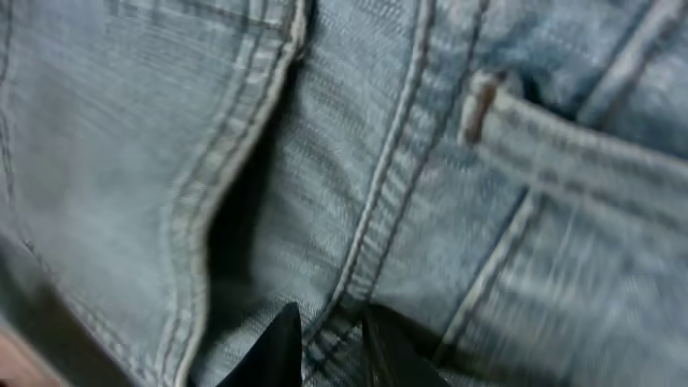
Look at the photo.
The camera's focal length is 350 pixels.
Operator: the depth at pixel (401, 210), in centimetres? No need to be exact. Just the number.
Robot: 8
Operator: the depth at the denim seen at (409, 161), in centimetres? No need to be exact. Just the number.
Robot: 8
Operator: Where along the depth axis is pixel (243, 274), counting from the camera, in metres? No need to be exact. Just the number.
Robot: 0.12
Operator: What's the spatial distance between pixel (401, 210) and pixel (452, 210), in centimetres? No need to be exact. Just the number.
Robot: 1
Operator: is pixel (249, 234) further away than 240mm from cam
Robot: No.
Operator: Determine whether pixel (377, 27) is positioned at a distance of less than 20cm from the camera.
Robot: Yes.
